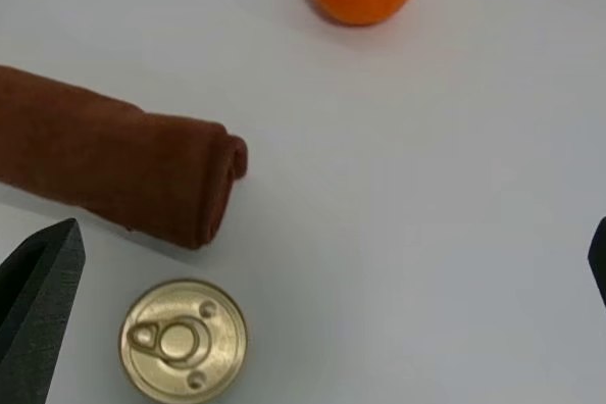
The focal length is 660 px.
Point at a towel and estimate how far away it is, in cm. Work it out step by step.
Pixel: (130, 163)
Edge pixels: (77, 205), (112, 98)
Span in pixels = sqrt((112 - 77)^2 + (205 - 98)^2) = 113 px
Actual span: about 6.1 cm
Distance = focal length * actual span / span in pixels = 660 * 6.1 / 113 = 35.6 cm
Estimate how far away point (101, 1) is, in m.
0.438
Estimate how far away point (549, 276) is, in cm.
38.4
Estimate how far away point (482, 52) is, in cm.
43.3
